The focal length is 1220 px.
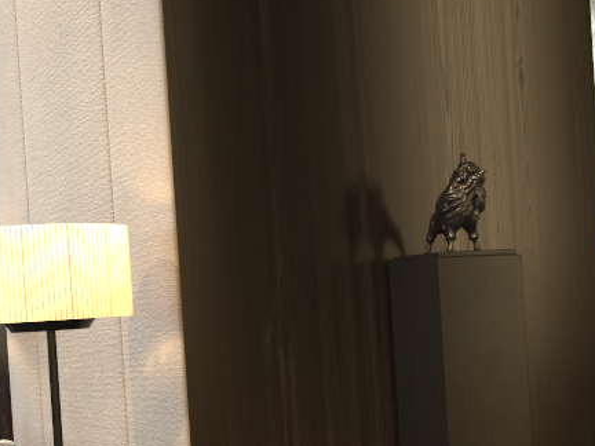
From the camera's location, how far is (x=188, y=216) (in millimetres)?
2901

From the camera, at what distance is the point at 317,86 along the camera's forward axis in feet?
10.1

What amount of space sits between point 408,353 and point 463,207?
1.26 ft

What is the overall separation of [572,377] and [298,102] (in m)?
1.09

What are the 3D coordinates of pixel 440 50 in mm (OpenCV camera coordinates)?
(376, -454, 3230)

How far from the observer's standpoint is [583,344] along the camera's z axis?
3.35m

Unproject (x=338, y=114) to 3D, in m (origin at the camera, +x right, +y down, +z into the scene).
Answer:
(0.10, -0.27, 3.09)

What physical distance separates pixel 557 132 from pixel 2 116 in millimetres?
2153

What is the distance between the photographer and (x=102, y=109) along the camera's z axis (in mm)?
3472

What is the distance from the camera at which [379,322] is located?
3088 millimetres

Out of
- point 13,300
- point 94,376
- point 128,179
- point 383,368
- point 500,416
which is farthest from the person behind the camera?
point 94,376

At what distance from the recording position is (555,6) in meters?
3.40

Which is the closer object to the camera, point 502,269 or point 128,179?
point 502,269

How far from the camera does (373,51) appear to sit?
3.15m

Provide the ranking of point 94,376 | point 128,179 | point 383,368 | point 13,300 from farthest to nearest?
point 94,376 → point 128,179 → point 383,368 → point 13,300

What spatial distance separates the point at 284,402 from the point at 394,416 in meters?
0.31

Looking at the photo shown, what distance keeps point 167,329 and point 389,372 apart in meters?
0.56

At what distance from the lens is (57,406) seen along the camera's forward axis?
286cm

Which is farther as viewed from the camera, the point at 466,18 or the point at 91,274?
the point at 466,18

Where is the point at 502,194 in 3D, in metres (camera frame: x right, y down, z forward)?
(0.55, -0.08, 3.28)

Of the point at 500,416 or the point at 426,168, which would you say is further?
the point at 426,168

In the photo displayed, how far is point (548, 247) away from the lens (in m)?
3.33

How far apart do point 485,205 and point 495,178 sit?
35cm
